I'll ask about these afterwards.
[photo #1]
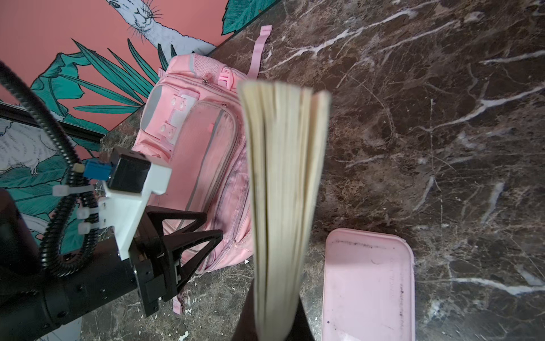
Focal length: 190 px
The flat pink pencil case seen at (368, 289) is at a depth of 20.7cm.
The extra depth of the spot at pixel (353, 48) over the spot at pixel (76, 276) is 12.6cm.
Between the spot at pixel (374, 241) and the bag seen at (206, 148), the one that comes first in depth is the spot at pixel (374, 241).
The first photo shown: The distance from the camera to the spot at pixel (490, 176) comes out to 19.6cm.
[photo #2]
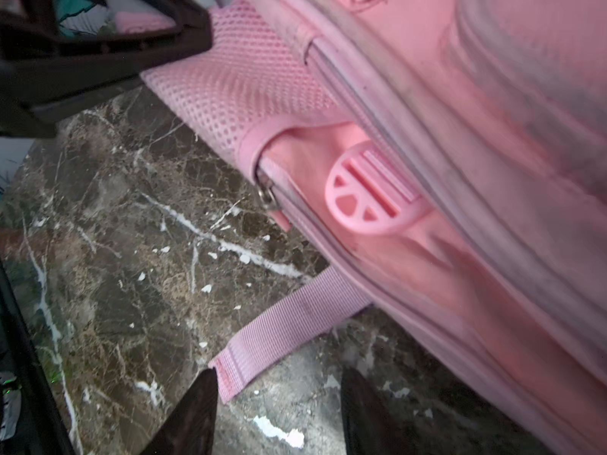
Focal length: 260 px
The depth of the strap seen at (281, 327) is 15.4cm.
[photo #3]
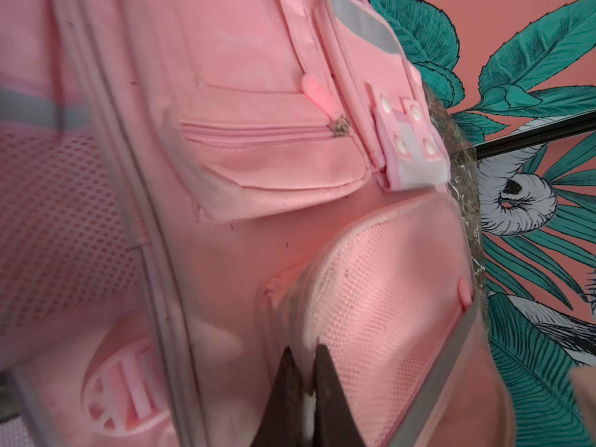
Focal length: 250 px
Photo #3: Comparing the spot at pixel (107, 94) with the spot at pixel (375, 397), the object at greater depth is the spot at pixel (375, 397).
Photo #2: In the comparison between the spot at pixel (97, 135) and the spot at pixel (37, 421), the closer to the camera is the spot at pixel (37, 421).
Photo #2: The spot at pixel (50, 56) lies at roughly 7.6cm from the camera.
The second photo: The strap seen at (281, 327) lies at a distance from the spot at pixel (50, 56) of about 15.1cm.
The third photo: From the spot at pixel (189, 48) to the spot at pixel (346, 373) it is 14.0cm.
